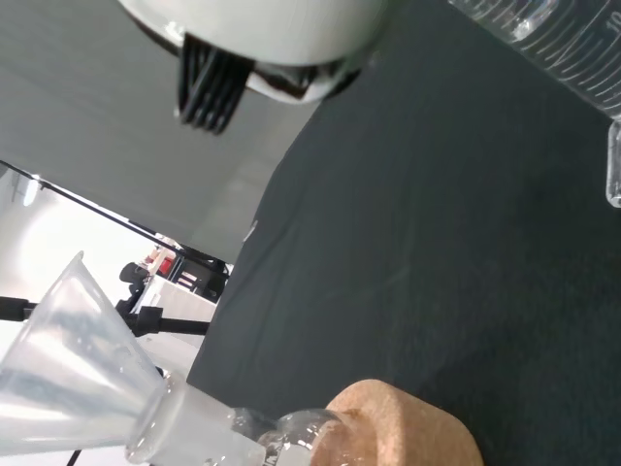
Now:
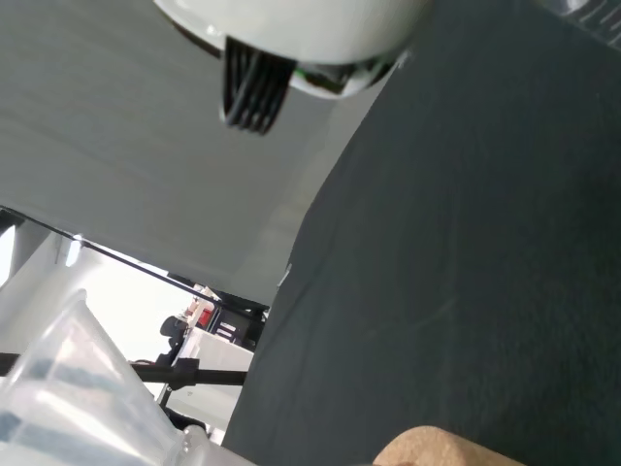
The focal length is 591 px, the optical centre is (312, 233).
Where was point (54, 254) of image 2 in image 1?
[11, 192]
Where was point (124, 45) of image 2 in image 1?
out of view
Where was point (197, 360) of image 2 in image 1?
[161, 309]
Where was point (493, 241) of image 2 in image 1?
[445, 219]
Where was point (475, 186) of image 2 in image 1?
[435, 166]
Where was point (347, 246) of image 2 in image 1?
[313, 209]
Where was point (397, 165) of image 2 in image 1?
[365, 135]
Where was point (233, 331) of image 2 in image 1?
[194, 281]
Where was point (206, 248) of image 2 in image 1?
[172, 198]
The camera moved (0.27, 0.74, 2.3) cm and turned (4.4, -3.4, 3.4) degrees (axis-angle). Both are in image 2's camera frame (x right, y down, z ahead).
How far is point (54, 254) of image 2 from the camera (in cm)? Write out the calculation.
Match in image 1: (11, 192)
Lens distortion: small
With the camera's turn undone = (11, 192) rotated by (-4.4, 3.4, -3.4) degrees = (54, 254)
Parallax in x = 54 - 54 = 0 px, too small to triangulate
Depth ≈ 521.4 cm
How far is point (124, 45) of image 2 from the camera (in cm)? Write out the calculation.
Match in image 1: out of view, so can't triangulate
Depth ≈ 98.5 cm
